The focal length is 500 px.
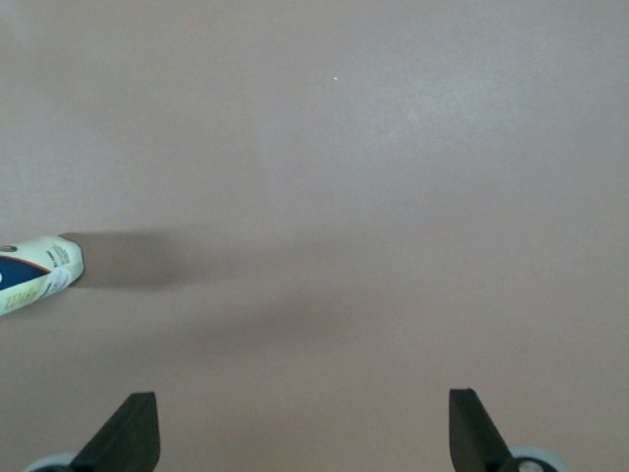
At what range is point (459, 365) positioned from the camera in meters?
0.657

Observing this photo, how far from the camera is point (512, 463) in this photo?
10.5cm

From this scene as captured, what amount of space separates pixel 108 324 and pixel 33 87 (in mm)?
326

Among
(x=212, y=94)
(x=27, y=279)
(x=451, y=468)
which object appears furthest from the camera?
(x=451, y=468)

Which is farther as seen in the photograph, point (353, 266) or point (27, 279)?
point (353, 266)

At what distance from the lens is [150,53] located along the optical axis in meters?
0.629

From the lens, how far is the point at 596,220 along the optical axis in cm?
61.4

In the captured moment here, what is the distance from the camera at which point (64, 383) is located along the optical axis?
70.7cm

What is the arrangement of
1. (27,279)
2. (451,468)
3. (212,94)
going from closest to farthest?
(27,279) < (212,94) < (451,468)

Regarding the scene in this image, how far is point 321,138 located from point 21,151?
0.397 meters

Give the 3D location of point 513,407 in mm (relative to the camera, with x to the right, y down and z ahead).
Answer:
(268, 231, 660)

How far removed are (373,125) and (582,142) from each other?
0.263 m

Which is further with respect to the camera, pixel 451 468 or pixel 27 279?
pixel 451 468

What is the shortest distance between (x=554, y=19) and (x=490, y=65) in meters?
0.094

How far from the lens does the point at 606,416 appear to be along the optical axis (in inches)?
25.67

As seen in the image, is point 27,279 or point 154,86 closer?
point 27,279

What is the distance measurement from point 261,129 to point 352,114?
11.7 centimetres

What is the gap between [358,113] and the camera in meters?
0.620

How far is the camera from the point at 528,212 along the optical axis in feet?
2.036

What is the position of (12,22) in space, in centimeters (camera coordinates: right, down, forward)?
(-38.7, -27.4, 63.6)

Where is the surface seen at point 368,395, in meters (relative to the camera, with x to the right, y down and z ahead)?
(0.074, 0.216, 0.674)

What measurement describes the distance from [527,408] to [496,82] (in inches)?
17.03

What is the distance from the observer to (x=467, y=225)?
24.78 inches
